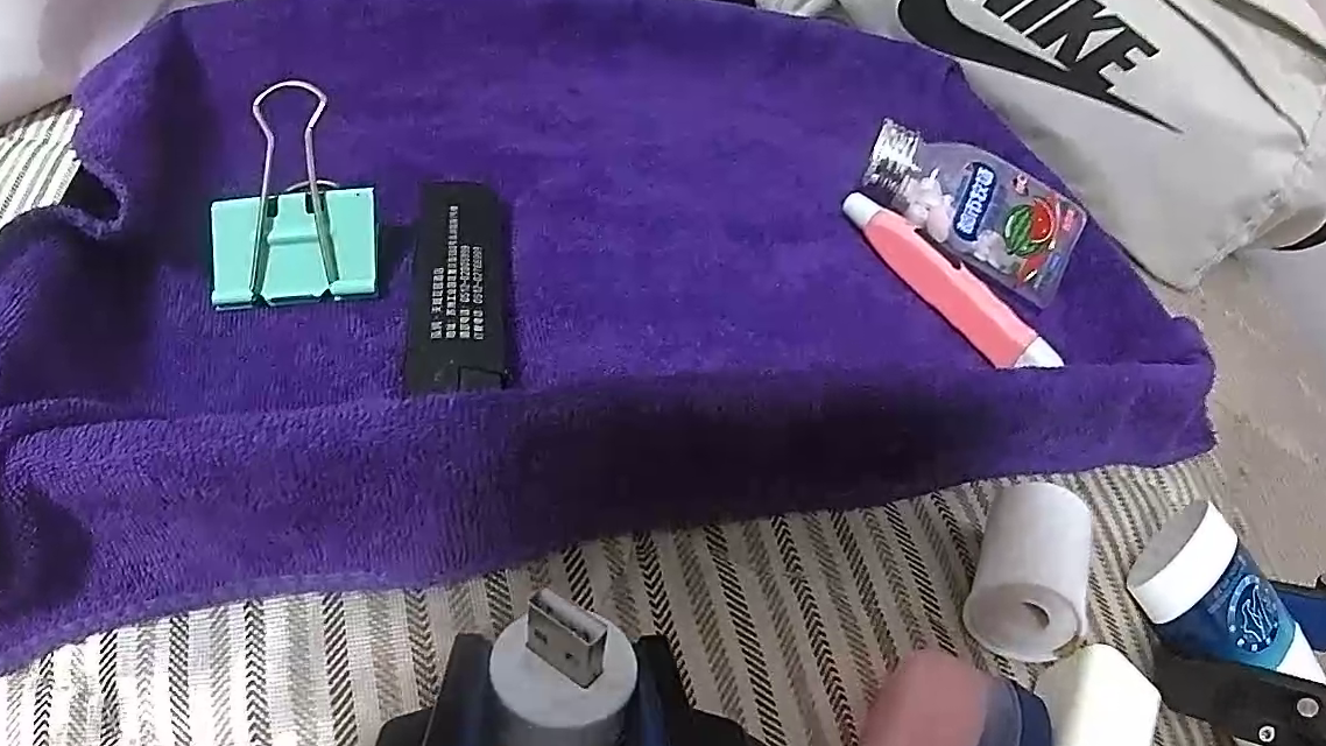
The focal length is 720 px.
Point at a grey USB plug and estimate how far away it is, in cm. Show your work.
Pixel: (565, 698)
Opposite edges: (490, 667), (627, 708)
Span in the image = sqrt((627 - 490)**2 + (708 - 667)**2) = 143 px
Real span ~ 2.2 cm
Depth = focal length * real span / span in the image = 720 * 2.2 / 143 = 11.1 cm
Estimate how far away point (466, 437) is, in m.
0.111
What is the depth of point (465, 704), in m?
0.100
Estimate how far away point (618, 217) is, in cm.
19.6
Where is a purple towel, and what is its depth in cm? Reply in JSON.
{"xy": [629, 191], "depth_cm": 20.4}
